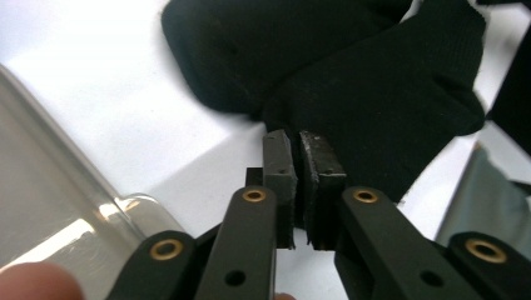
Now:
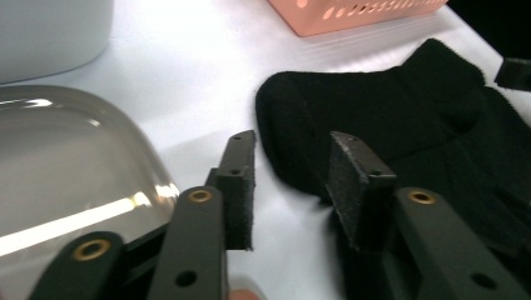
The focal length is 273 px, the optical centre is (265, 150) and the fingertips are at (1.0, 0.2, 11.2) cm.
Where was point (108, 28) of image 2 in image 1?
out of view
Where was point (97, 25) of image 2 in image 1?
out of view
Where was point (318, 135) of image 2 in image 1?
[240, 52]
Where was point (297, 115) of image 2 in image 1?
[211, 33]
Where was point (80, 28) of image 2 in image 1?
out of view
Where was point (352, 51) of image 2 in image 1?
out of view
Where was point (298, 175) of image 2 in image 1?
[222, 94]
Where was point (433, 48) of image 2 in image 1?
out of view
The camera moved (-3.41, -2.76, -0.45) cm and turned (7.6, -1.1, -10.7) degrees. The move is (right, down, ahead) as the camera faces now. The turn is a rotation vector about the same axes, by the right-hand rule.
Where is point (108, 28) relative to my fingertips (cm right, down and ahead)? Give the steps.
Match in image 1: out of view, so can't triangulate
Estimated depth ≈ 11.6 cm
Right of the camera ≈ -6.8 cm
Down from the camera ≈ -5.3 cm
Offset = (right, down, depth) - fingertips = (-6.8, -5.3, 11.6) - (1.0, 0.2, 11.2) = (-7.8, -5.5, 0.4) cm
Between the fingers? no
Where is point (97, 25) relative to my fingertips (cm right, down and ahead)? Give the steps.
Match in image 1: out of view, so can't triangulate
Estimated depth ≈ 10.6 cm
Right of the camera = (x - centre x) × depth / focal length = (97 - 265) × 10.6 / 273 = -6.5 cm
Down from the camera = (y - centre y) × depth / focal length = (25 - 150) × 10.6 / 273 = -4.9 cm
Offset = (right, down, depth) - fingertips = (-6.5, -4.9, 10.6) - (1.0, 0.2, 11.2) = (-7.5, -5.1, -0.6) cm
Between the fingers? no
